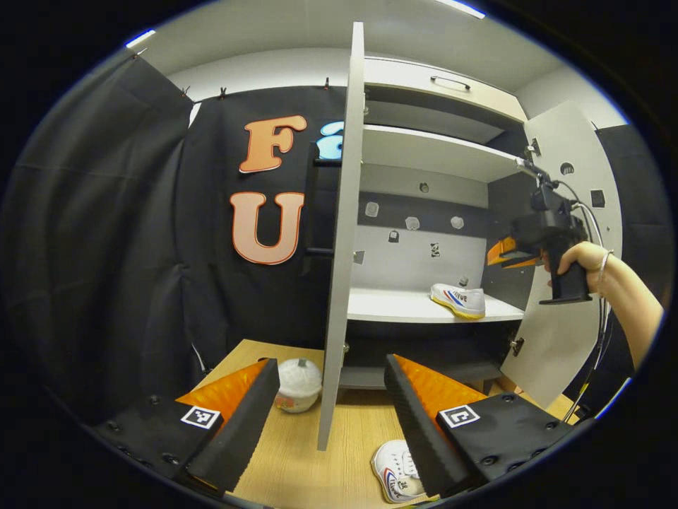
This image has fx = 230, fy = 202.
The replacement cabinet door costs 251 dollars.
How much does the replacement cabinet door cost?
The replacement cabinet door costs 251 dollars.

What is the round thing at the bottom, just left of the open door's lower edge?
A whitish ball.

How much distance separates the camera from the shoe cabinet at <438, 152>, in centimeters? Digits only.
49.3

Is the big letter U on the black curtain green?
No, it's orange.

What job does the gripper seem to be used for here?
Putting shoes into a cabinet.

